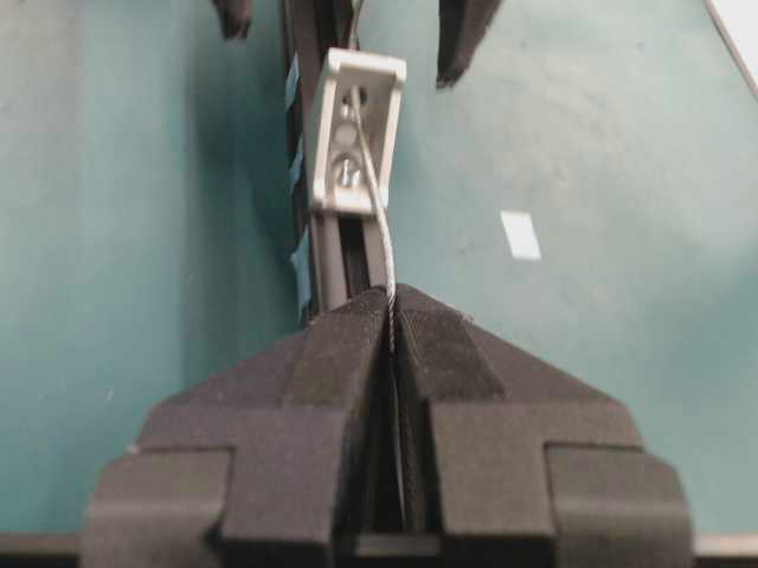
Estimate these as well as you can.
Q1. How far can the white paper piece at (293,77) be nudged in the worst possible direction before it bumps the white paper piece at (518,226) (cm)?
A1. approx. 8 cm

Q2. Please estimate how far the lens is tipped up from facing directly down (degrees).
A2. approx. 35 deg

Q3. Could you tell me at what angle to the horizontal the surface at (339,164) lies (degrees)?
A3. approx. 15 deg

